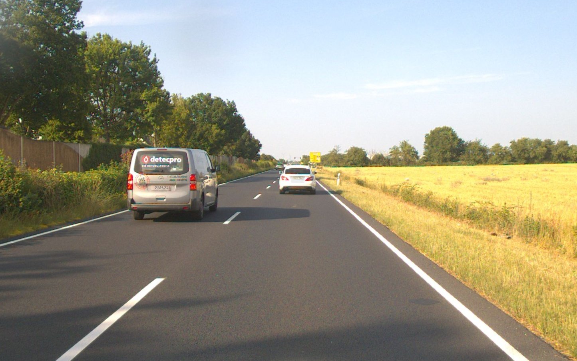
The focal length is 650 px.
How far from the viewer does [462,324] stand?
6.34 metres

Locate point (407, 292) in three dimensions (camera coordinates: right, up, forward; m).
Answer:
(1.43, -1.29, 7.74)

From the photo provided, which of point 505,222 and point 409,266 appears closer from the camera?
point 409,266

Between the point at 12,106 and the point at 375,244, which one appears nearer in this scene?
the point at 375,244

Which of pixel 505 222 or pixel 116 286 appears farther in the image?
pixel 505 222

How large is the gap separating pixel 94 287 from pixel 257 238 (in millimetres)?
5377

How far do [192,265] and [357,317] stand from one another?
4004 mm

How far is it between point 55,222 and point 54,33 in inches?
1613

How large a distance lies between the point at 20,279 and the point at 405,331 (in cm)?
531

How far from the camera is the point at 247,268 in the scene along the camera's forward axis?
963 centimetres

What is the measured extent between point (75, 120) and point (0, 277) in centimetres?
5489

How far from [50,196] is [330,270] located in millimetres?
11021

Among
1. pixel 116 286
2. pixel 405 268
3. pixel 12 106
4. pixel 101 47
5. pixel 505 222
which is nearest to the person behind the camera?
pixel 116 286

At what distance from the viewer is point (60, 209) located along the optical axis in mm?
18068

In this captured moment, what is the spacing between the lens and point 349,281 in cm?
863

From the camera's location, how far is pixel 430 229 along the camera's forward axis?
50.6 ft

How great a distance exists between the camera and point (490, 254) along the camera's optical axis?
428 inches

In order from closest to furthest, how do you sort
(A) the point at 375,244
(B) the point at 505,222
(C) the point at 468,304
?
1. (C) the point at 468,304
2. (A) the point at 375,244
3. (B) the point at 505,222

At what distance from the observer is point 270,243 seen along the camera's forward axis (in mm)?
12887

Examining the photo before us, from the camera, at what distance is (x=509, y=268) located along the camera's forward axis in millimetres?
9352

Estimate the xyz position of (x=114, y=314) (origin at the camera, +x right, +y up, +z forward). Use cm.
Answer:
(-177, -130, 668)

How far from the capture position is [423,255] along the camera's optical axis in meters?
11.0

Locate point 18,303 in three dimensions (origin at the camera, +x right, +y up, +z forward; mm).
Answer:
(-2978, -1291, 7290)
